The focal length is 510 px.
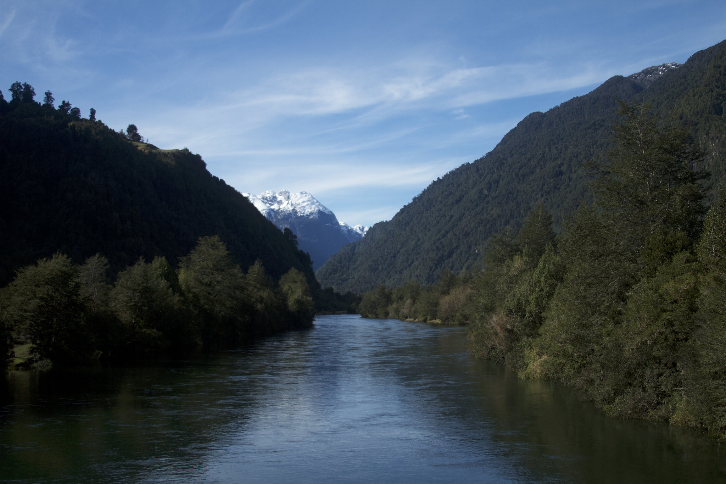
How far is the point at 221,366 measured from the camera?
48531mm

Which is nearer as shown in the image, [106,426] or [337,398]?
[106,426]

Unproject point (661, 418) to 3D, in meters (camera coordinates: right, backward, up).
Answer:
(14.13, -24.22, -8.34)

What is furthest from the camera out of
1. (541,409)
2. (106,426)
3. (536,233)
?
(536,233)

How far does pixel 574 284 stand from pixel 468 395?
994 centimetres

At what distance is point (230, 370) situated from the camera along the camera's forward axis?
45.8 metres

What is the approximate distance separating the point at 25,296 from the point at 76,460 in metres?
27.9

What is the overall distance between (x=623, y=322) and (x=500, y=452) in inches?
402

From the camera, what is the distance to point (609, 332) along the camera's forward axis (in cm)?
2823

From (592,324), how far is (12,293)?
151ft

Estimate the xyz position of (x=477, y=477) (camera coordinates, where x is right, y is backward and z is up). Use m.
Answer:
(4.25, -19.02, -8.76)

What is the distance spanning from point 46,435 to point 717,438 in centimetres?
2960

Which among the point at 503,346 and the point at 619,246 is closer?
the point at 619,246

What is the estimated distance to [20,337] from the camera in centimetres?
4388

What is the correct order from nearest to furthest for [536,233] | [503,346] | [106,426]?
[106,426]
[503,346]
[536,233]

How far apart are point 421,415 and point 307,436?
7.23 metres

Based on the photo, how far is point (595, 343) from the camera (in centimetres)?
3009

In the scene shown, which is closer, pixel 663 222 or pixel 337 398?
pixel 663 222

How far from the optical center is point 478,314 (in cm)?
5594

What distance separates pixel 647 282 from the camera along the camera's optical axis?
85.6ft

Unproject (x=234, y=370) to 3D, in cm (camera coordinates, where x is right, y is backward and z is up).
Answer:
(-1147, -4569, -1148)

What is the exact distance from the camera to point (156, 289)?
5881 centimetres

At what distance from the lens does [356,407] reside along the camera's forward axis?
3144 cm
